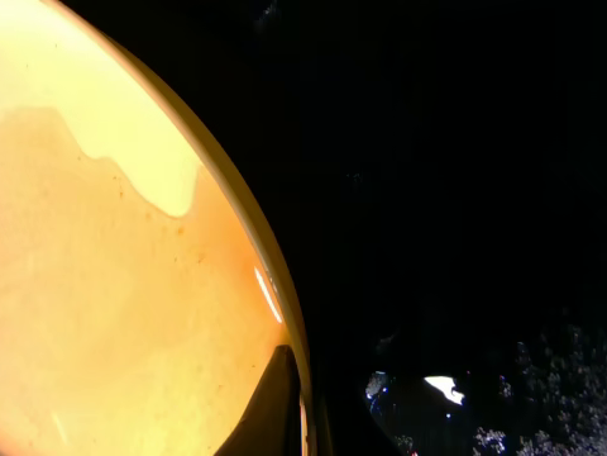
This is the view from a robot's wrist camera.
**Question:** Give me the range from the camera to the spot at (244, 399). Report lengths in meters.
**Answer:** About 0.107 m

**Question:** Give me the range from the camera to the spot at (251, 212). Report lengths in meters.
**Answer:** About 0.090 m

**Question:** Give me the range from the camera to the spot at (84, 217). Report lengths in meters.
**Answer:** About 0.104 m

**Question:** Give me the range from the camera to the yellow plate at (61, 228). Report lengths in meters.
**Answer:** About 0.107 m

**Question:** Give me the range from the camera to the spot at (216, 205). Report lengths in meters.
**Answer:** About 0.091 m

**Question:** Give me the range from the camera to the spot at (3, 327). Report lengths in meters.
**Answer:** About 0.127 m

